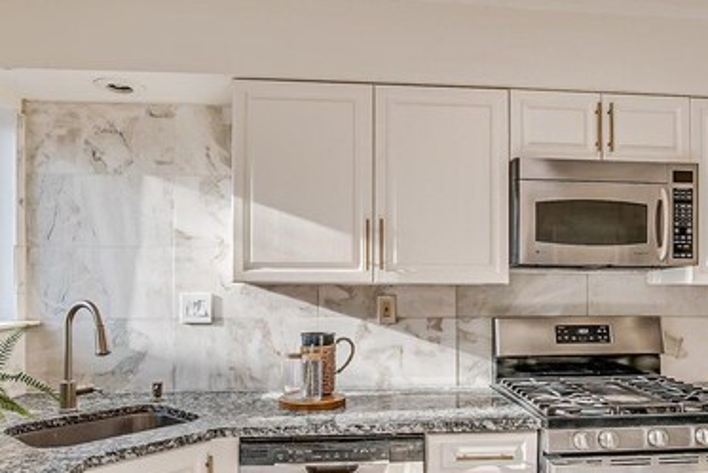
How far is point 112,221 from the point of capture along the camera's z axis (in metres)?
2.64

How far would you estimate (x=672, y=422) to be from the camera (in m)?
1.98

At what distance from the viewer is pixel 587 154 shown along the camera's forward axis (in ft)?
7.82

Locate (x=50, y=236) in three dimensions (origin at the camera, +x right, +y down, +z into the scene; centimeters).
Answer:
(-122, 1, 264)

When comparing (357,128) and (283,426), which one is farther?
(357,128)

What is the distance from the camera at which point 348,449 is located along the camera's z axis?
6.46 feet

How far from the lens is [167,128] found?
8.79 ft

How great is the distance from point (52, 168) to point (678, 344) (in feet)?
9.04

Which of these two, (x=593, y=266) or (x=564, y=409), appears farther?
(x=593, y=266)

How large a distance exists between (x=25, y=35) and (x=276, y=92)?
861 millimetres

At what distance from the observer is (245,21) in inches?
91.3

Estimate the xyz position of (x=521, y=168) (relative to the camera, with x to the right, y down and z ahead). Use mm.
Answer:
(617, -248, 2309)

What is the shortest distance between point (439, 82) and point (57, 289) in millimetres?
1727

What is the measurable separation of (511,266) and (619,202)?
471 millimetres

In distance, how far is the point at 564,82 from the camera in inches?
93.2

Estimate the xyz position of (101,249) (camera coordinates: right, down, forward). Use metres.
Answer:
(-1.02, 0.06, 2.64)

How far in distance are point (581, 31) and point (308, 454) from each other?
5.96ft

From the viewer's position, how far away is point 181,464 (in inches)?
73.7

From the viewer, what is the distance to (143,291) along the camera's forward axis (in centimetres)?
263

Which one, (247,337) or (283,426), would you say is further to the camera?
(247,337)

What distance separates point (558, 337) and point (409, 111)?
1120mm
